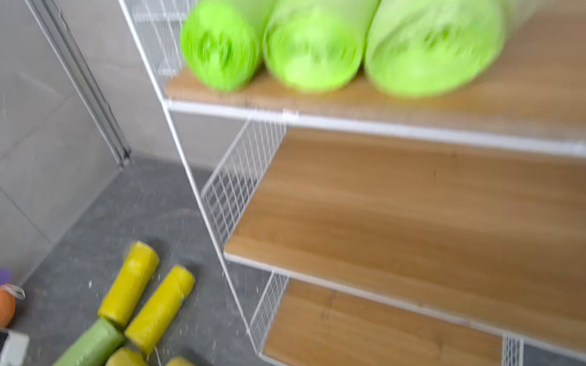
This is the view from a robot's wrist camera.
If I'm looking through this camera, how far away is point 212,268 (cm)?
Around 63.0cm.
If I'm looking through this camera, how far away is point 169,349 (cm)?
Around 53.6cm.
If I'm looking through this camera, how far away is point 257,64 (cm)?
Around 20.7cm.
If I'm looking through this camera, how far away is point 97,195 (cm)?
Around 86.0cm.
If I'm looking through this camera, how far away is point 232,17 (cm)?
Around 18.9cm.
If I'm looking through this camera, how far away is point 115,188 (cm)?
Around 80.9cm.
